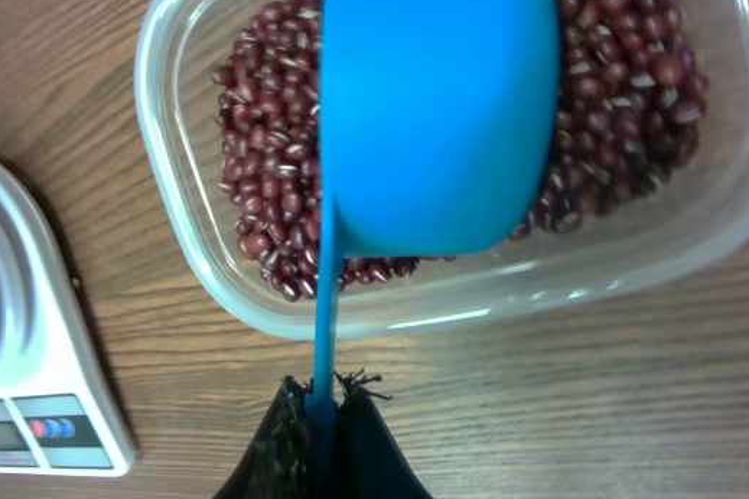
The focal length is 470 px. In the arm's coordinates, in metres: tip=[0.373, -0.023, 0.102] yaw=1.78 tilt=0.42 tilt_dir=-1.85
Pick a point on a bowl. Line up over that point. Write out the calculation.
Bowl: at (676, 215)
Going straight down, the gripper lands at: (390, 328)
Error right in the picture ~ 0.065 m
Error up in the picture ~ 0.036 m
Picture right, in the arm's axes = (cos(yaw), sin(yaw)) = (cos(1.78), sin(1.78)) = (-0.208, 0.978)
Picture up, in the arm's axes = (-sin(yaw), cos(yaw)) = (-0.978, -0.208)
Move = error right * picture right + error up * picture up = 0.065 * (-0.208, 0.978) + 0.036 * (-0.978, -0.208) = (-0.049, 0.056) m
New position = tip + move = (0.373, -0.023) + (-0.049, 0.056) = (0.324, 0.033) m
Distance to move = sqrt((-0.049)**2 + 0.056**2) = 0.074 m
Already lined up (within 0.02 m)? 0.074 >= 0.02, so no
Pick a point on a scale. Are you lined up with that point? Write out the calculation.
Scale: at (38, 418)
Going straight down, the gripper lands at: (390, 328)
Error right in the picture ~ -0.241 m
Error up in the picture ~ -0.127 m
Picture right, in the arm's axes = (cos(yaw), sin(yaw)) = (cos(1.78), sin(1.78)) = (-0.208, 0.978)
Picture up, in the arm's axes = (-sin(yaw), cos(yaw)) = (-0.978, -0.208)
Move = error right * picture right + error up * picture up = -0.241 * (-0.208, 0.978) + (-0.127) * (-0.978, -0.208) = (0.174, -0.209) m
New position = tip + move = (0.373, -0.023) + (0.174, -0.209) = (0.547, -0.232) m
Distance to move = sqrt(0.174**2 + (-0.209)**2) = 0.272 m
Lined up (within 0.02 m)? 0.272 >= 0.02, so no
